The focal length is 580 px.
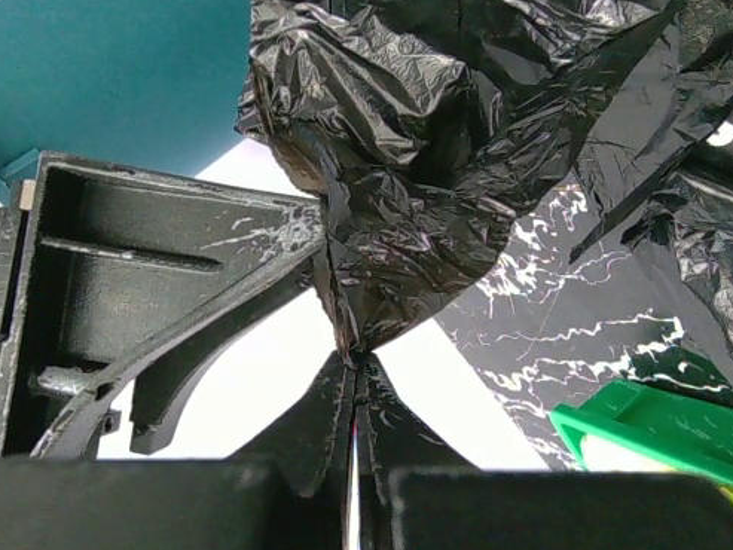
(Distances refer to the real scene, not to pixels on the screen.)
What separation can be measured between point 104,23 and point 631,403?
1.741ft

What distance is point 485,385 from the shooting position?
75.2cm

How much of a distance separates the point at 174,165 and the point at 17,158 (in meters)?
0.17

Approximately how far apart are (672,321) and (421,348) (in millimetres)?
406

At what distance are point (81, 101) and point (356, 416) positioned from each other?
54.3 cm

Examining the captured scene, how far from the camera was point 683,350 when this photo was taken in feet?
1.23

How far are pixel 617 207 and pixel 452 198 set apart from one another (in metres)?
0.22

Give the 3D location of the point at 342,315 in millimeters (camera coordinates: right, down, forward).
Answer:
(-6, 10, 134)

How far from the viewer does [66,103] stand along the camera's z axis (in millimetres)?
528

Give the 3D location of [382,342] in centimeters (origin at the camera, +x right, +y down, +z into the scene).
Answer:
(0.4, 1.6, 13.8)

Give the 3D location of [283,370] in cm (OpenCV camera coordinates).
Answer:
(-10.1, 11.7, 70.5)

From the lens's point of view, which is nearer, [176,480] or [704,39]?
[176,480]

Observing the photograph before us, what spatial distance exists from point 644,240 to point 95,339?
0.28 meters

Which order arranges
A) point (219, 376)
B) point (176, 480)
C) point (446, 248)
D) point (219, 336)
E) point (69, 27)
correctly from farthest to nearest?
point (219, 376)
point (69, 27)
point (219, 336)
point (446, 248)
point (176, 480)

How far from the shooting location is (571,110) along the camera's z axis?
0.534 ft

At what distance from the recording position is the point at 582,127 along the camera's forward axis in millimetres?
163

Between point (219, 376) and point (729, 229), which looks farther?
point (219, 376)

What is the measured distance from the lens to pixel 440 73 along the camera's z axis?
0.16m

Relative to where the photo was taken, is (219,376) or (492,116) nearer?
(492,116)

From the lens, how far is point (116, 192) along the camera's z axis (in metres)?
0.17

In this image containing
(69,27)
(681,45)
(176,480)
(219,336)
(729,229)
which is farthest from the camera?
(69,27)

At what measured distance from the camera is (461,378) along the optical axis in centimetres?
75.2

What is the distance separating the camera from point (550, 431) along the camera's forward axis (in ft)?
2.18
